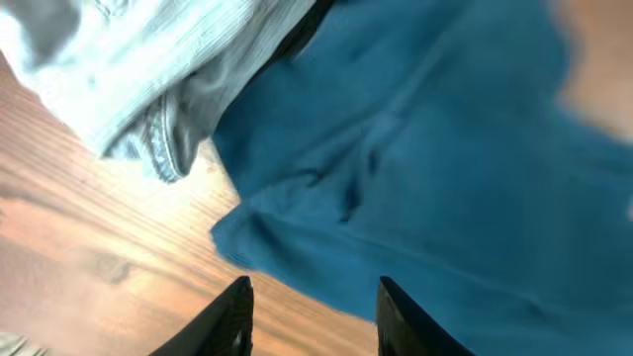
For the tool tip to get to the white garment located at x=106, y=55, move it 9 centimetres left, 6 centimetres up and 7 centimetres forward.
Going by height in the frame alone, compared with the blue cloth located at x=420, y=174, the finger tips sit lower.
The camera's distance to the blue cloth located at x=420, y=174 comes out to 23 centimetres.
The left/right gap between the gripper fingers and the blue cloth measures 7 centimetres right.
